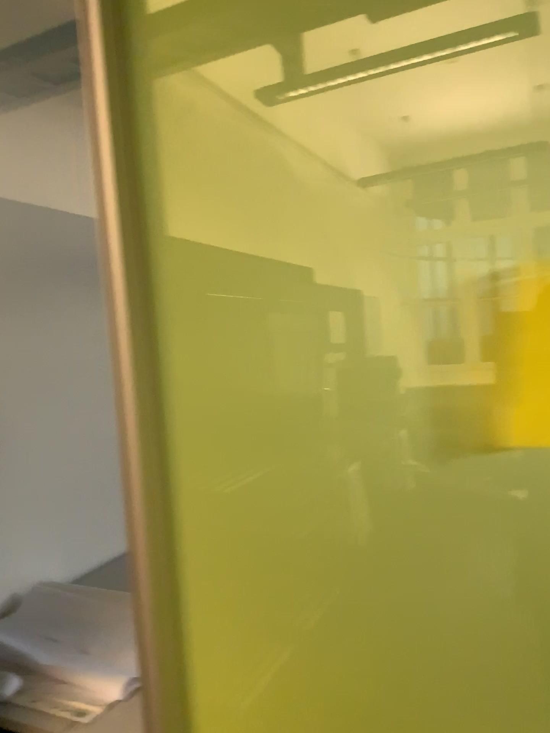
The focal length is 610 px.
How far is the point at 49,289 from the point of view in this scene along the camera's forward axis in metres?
2.17

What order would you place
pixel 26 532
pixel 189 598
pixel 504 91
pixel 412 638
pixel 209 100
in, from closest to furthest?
1. pixel 504 91
2. pixel 412 638
3. pixel 209 100
4. pixel 189 598
5. pixel 26 532

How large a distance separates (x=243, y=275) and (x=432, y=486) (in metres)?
0.41

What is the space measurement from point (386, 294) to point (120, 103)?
0.51 m

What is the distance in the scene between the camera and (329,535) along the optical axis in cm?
89

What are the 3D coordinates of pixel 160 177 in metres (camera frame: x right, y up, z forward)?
(-0.18, 0.29, 0.98)

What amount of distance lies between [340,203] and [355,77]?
0.17m

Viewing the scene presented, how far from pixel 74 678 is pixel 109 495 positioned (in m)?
0.79

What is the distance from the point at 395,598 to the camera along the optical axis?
85cm

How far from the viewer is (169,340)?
0.99 m

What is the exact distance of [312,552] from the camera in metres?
0.90

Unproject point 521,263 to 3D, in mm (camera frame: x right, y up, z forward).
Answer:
(307, 118, 755)

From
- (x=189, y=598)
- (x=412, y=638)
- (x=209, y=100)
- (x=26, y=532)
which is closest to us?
(x=412, y=638)

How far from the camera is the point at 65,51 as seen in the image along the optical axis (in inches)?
83.6

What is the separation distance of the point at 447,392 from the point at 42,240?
1.76 m

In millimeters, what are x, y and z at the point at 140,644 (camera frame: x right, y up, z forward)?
(-221, -474, 1009)

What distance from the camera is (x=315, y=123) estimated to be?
2.84 ft

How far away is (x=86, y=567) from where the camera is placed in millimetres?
2154

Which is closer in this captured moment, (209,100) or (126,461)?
(209,100)

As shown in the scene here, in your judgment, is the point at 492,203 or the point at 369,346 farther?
the point at 369,346

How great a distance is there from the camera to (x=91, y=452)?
224 centimetres

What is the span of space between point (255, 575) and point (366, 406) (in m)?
0.33
